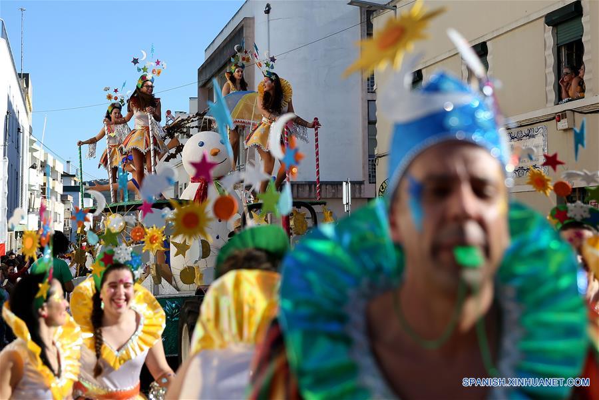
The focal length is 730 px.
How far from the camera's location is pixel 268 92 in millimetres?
12258

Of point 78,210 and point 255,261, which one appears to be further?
point 78,210

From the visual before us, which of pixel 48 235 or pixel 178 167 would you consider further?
pixel 178 167

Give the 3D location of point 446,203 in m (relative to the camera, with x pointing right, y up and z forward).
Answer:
(0.30, -0.01, 1.53)

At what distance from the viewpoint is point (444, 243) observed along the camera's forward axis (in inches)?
58.9

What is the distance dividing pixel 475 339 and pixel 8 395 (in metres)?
2.99

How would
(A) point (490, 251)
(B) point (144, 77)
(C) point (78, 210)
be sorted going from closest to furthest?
1. (A) point (490, 251)
2. (C) point (78, 210)
3. (B) point (144, 77)

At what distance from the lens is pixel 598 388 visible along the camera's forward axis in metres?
1.78

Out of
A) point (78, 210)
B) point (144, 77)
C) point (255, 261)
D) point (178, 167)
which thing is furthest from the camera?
point (178, 167)

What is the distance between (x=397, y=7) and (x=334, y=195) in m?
8.47

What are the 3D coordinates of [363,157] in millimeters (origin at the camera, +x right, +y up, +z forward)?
(2343, 1582, 27078)

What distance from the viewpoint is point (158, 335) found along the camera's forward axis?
15.5 feet

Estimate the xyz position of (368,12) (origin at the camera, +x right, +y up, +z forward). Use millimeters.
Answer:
(2560, 6962, 27297)

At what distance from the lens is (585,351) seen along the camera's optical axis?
172 cm

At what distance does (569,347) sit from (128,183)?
1359 cm

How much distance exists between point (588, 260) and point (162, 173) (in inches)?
97.0

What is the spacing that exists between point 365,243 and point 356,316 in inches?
6.8

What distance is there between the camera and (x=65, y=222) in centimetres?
6309

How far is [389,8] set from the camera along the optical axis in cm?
2003

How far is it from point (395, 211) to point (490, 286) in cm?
27

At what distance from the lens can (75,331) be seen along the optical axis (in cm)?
436

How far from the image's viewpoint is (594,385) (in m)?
1.78

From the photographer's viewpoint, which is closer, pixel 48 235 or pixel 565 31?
pixel 48 235
